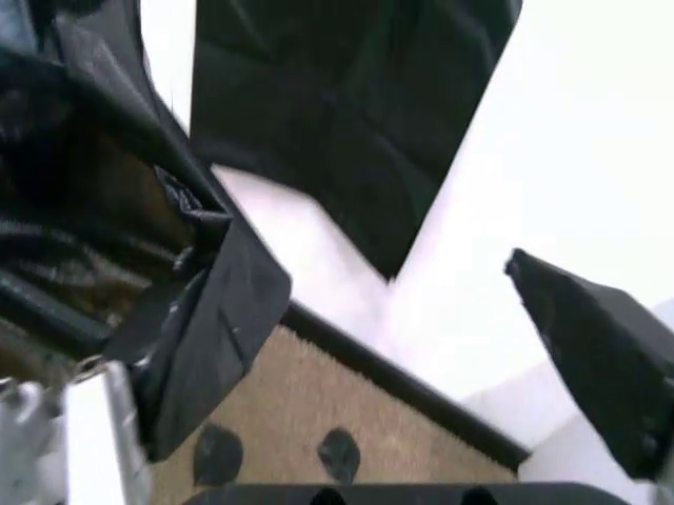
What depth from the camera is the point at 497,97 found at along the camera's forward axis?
1.093 feet

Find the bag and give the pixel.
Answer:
[158,263]

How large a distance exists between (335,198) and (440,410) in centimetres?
33.1

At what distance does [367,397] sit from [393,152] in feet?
1.125

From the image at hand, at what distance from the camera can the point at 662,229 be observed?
347mm

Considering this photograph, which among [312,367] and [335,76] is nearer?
[335,76]

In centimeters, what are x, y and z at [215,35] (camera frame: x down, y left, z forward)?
(-17.6, 12.5, 36.8)

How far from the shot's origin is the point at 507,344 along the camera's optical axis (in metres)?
0.470

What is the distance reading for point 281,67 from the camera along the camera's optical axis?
0.368 metres

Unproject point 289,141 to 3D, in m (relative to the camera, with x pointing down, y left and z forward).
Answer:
(-0.100, 0.051, 0.408)

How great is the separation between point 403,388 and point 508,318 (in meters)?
0.194

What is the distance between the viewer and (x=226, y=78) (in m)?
0.388

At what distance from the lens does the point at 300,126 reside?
1.296ft

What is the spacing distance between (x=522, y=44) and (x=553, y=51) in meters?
0.026

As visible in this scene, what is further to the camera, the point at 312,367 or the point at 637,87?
the point at 312,367

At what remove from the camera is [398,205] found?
37.8 centimetres

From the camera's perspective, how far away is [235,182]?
0.470 m

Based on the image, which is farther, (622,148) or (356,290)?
(356,290)
